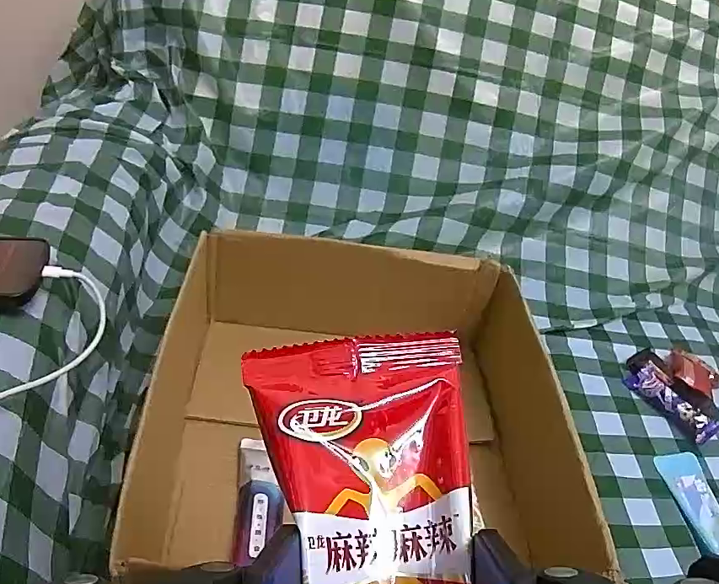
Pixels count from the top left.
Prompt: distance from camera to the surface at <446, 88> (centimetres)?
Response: 78.3

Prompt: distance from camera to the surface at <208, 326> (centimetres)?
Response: 58.2

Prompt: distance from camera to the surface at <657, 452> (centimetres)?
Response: 56.3

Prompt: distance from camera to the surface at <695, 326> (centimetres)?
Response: 76.1

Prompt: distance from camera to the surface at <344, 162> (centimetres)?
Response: 79.9

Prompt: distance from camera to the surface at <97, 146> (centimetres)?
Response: 61.0

